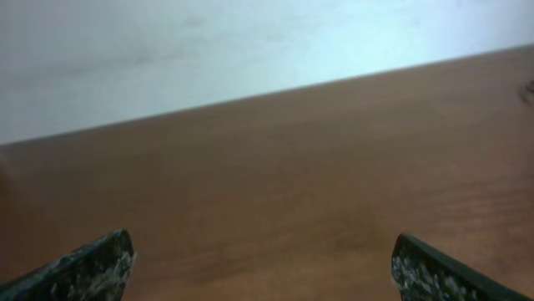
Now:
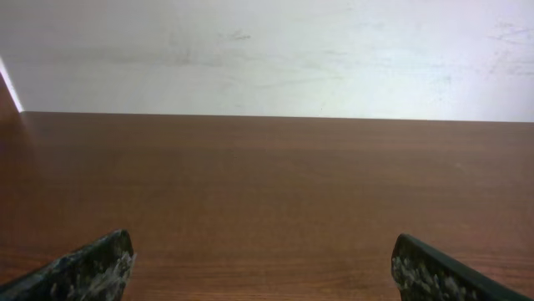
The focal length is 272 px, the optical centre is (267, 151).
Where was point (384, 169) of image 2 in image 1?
[364, 125]
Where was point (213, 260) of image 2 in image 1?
[203, 251]
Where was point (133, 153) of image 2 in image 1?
[112, 163]
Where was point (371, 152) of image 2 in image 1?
[350, 111]
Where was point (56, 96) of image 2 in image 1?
[24, 123]
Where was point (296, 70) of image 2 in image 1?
[260, 44]
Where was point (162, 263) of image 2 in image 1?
[153, 265]
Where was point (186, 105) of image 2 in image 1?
[158, 104]
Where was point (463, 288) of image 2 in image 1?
on the gripper
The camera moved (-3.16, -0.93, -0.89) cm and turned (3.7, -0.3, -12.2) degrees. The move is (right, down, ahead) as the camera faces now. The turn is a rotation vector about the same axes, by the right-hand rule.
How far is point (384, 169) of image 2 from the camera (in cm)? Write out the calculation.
In image 1: (364, 125)
Lens distortion: small
Without the rotation = (364, 125) rotated by (-3.7, 0.3, 12.2) degrees = (367, 164)
Parallax in x = 367 - 384 = -17 px
Pixels from centre = 367 - 267 = 100 px
Depth = (focal length * move right - pixels from centre * move ahead) / parallax = (272 * (-3.16) - 100 * (-0.89)) / (-17) = (-859.52 - (-89)) / (-17) = -770.52 / (-17) = 45.3 cm
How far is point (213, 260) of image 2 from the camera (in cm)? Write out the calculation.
In image 1: (203, 251)
Lens distortion: small
Without the rotation = (203, 251) rotated by (-3.7, 0.3, 12.2) degrees = (181, 255)
Parallax in x = 181 - 213 = -32 px
Pixels from centre = 181 - 267 = -86 px
Depth = (focal length * move right - pixels from centre * move ahead) / parallax = (272 * (-3.16) - (-86) * (-0.89)) / (-32) = (-859.52 - 76.54) / (-32) = -936.06 / (-32) = 29.3 cm
